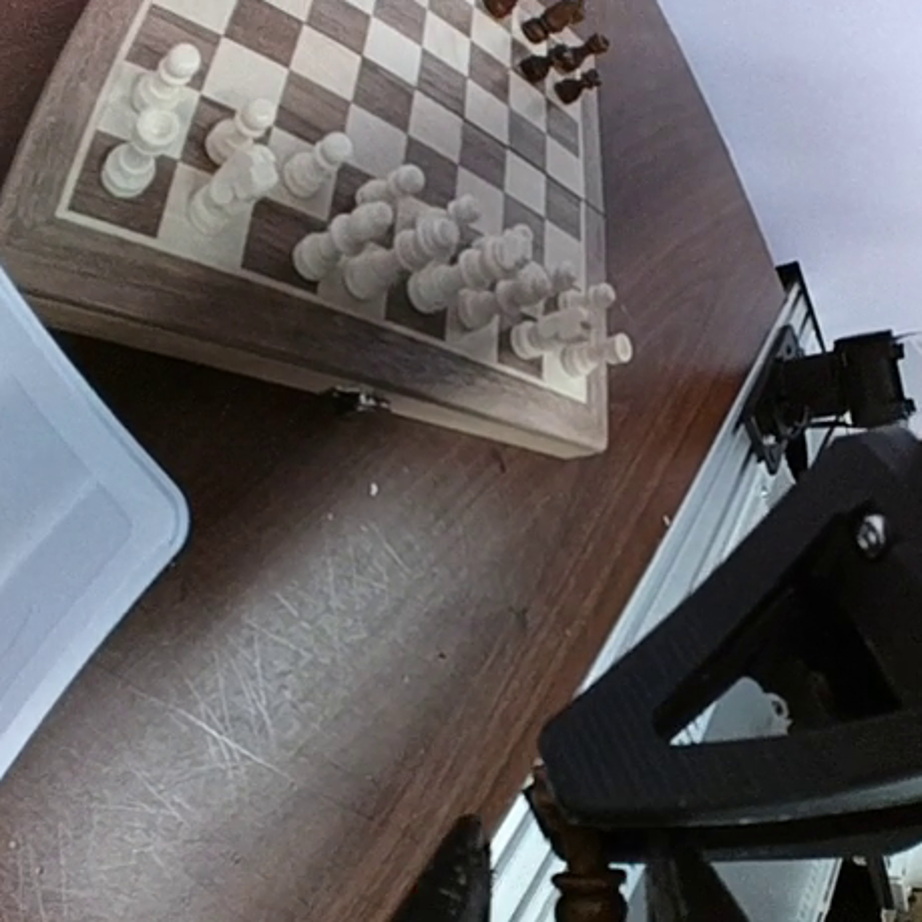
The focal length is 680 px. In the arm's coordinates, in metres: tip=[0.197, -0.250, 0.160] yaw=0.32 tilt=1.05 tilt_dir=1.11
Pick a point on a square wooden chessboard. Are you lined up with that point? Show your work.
Square wooden chessboard: at (406, 73)
Going straight down, the gripper lands at: (571, 845)
Error right in the image ~ 0.031 m (as if seen from straight overhead; perspective puts the point's pixel left of the landing spot)
Error up in the image ~ 0.274 m
Image right, in the arm's axes = (cos(yaw), sin(yaw)) = (cos(0.32), sin(0.32)) = (0.949, 0.315)
Image up, in the arm's axes = (-sin(yaw), cos(yaw)) = (-0.315, 0.949)
Move = error right * image right + error up * image up = 0.031 * (0.949, 0.315) + 0.274 * (-0.315, 0.949) = (-0.057, 0.270) m
Goal = tip + move = (0.197, -0.250) + (-0.057, 0.270) = (0.140, 0.020) m
Length of the move = sqrt((-0.057)**2 + 0.270**2) = 0.276 m
Lined up (within 0.02 m)? 0.276 >= 0.02, so no
